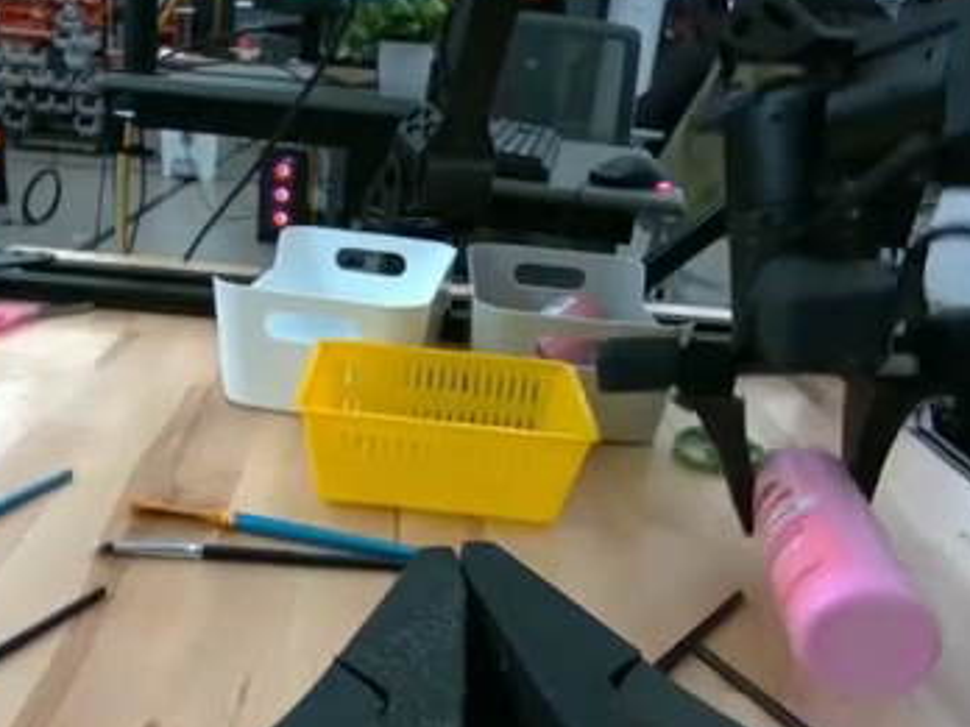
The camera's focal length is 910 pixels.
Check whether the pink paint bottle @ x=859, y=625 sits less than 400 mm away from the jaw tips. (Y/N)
Y
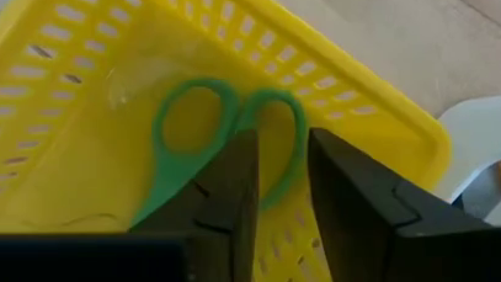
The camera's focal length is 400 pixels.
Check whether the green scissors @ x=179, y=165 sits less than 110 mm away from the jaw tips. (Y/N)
Y
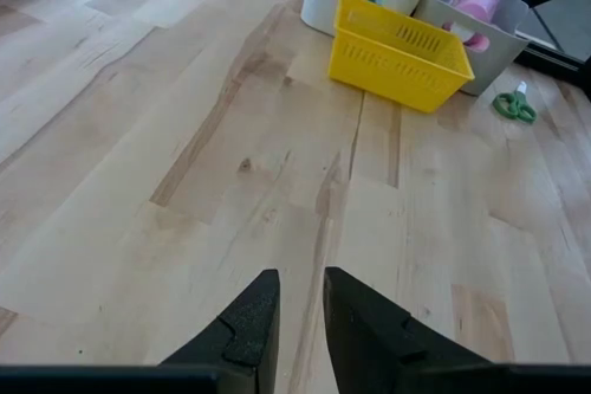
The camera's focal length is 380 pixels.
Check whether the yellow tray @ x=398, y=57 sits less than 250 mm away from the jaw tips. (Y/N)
N
